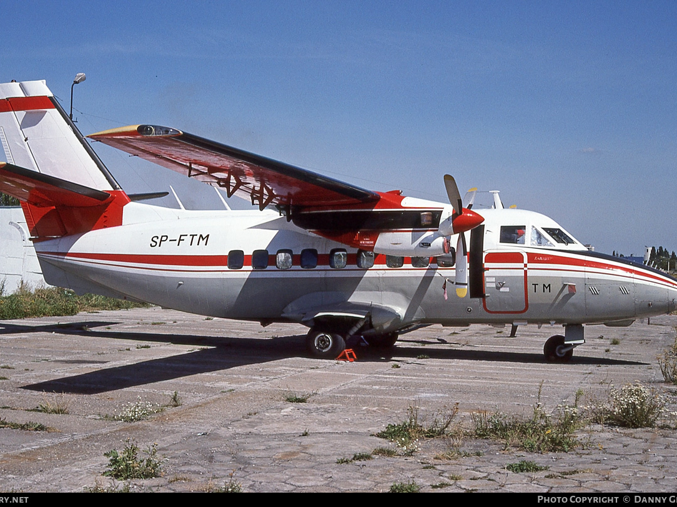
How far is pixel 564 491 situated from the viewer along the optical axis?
551 centimetres

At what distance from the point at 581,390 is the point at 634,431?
2.24 metres

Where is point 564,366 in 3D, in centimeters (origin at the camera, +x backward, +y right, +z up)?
(-1461, 491, -245)

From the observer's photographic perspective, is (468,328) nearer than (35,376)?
No

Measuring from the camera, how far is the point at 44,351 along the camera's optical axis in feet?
51.8

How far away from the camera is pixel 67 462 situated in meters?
6.65

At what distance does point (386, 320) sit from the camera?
50.0ft

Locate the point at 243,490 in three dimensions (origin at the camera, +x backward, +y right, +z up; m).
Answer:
(-5.63, -0.80, -2.00)

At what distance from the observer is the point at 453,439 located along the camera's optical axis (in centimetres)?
753

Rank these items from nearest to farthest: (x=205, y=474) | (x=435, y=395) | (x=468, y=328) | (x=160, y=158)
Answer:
(x=205, y=474) < (x=435, y=395) < (x=160, y=158) < (x=468, y=328)

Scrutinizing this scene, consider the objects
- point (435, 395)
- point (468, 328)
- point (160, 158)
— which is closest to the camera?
point (435, 395)

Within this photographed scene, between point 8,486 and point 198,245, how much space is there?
11.4 metres

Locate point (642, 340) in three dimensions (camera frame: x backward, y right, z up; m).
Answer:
(-21.73, 9.78, -2.80)

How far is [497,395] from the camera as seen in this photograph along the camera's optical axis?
1071cm

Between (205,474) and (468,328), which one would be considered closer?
(205,474)

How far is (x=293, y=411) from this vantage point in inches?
373

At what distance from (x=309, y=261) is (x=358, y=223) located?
5.50 ft

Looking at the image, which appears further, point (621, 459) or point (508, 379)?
point (508, 379)

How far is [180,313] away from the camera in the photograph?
3134 centimetres

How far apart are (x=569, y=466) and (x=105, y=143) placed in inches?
346

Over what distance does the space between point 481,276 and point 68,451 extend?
993cm

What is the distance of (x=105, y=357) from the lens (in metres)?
15.0

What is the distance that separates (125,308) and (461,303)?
2236 centimetres
